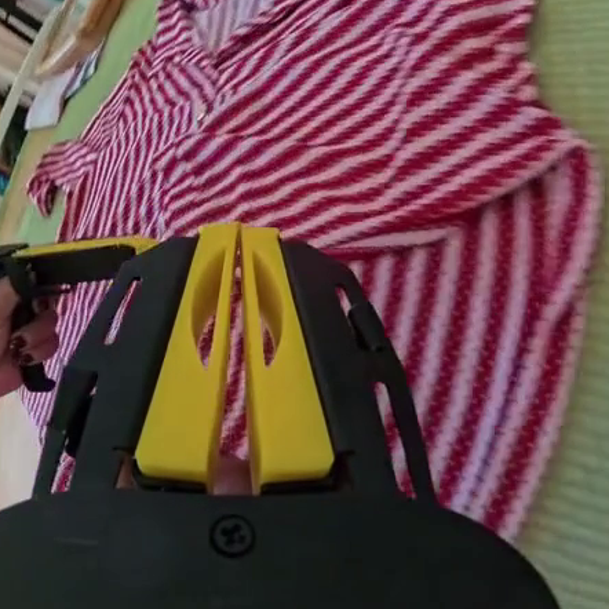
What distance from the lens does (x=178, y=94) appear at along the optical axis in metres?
0.29

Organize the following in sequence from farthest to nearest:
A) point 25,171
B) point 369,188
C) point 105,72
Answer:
1. point 25,171
2. point 105,72
3. point 369,188

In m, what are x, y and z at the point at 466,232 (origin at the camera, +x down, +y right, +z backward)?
(-0.027, 0.066, -0.148)

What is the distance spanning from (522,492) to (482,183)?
0.12 metres

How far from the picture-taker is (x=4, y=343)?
0.22 metres

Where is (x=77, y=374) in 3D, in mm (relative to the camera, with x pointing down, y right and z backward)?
(16, -45, -70)

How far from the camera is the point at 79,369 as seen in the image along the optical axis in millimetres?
70

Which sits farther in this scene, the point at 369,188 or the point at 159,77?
the point at 159,77

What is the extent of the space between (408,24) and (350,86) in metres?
0.05

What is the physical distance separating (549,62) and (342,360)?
0.17 m

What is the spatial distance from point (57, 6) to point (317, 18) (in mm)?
864

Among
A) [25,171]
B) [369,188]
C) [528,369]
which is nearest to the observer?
[528,369]

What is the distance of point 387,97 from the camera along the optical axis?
174 millimetres

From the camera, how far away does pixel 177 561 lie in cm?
4.6

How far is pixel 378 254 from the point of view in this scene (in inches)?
6.64

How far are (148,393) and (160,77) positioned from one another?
0.37 m

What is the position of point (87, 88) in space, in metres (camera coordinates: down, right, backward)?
(-0.329, -0.330, -0.467)

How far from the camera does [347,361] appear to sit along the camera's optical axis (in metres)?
0.08

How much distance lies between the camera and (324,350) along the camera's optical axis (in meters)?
0.08

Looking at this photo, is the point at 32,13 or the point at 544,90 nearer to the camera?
the point at 544,90

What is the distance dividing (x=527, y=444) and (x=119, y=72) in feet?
1.82

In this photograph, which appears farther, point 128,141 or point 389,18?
point 128,141

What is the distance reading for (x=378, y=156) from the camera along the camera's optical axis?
0.576 ft
